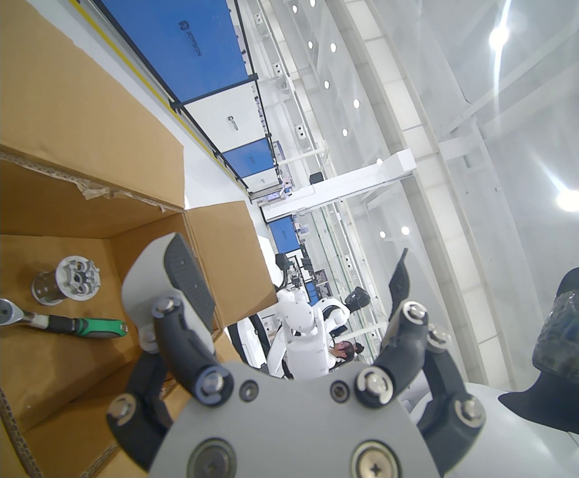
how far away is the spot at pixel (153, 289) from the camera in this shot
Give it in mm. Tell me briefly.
Seen from the camera, the spot at pixel (153, 289) lies at a depth of 79 millimetres.
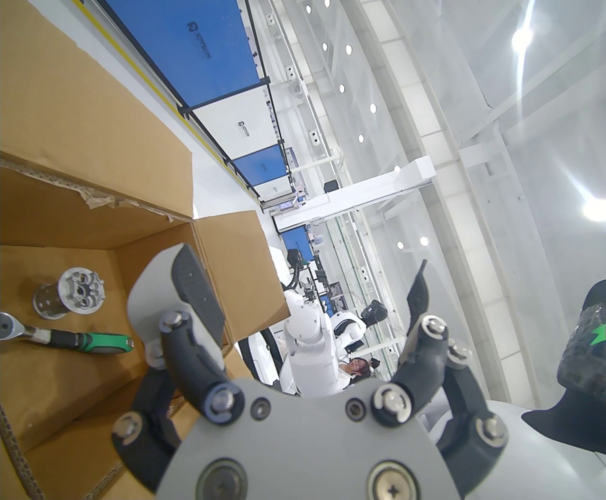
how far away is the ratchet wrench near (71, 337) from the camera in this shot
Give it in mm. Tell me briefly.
Seen from the camera, the ratchet wrench near (71, 337) lies at a depth of 257 millimetres.
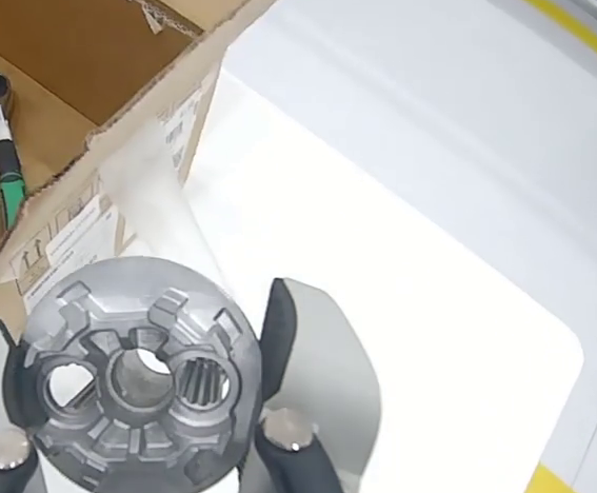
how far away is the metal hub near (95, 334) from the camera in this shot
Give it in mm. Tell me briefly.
Seen from the camera, the metal hub near (95, 334) lies at a depth of 97 millimetres.
